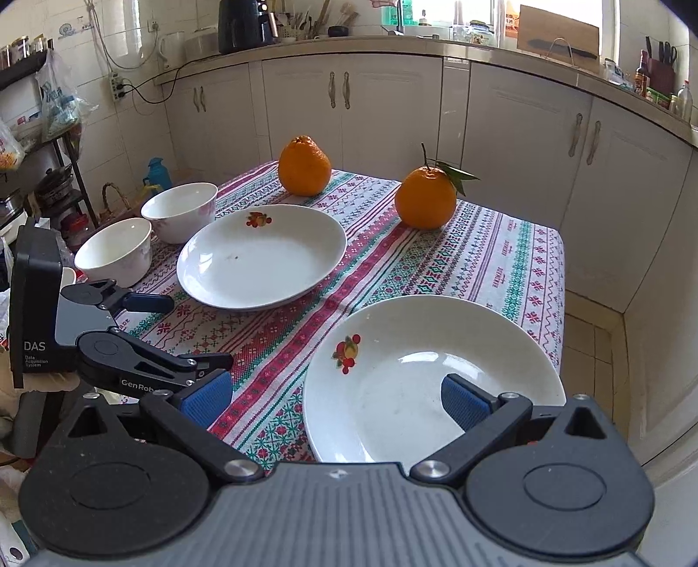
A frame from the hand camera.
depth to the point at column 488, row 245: 38 centimetres
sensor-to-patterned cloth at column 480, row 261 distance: 36 centimetres
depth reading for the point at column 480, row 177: 93 centimetres
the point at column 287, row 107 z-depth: 115 centimetres
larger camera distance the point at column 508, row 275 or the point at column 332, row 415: the point at column 508, row 275
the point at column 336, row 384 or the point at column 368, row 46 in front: the point at column 336, row 384
